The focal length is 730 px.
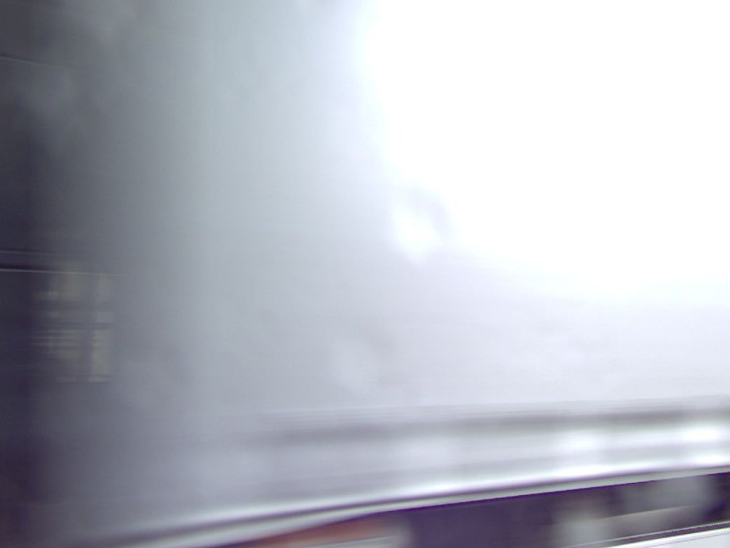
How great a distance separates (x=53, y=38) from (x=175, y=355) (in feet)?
2.52

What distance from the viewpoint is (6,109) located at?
178 cm

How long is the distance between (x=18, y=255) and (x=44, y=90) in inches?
15.0

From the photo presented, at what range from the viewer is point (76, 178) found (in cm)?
185

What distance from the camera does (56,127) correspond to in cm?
181

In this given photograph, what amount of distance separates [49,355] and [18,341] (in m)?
0.07

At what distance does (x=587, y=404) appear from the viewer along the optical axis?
7.61 feet

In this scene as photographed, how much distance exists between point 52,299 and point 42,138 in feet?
1.18

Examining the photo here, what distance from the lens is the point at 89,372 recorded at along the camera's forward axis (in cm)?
180

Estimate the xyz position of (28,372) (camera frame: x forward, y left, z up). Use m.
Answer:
(1.77, 0.77, -0.22)

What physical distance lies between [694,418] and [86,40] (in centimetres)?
222

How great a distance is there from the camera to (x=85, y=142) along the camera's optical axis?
6.17ft

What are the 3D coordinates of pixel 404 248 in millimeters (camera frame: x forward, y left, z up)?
(2129, -121, 67)

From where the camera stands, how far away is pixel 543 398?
88.7 inches

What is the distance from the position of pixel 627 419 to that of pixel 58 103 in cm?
190

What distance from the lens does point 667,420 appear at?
249 cm

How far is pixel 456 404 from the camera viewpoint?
2162mm

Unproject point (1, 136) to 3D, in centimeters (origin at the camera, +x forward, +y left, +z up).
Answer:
(179, 82, 29)
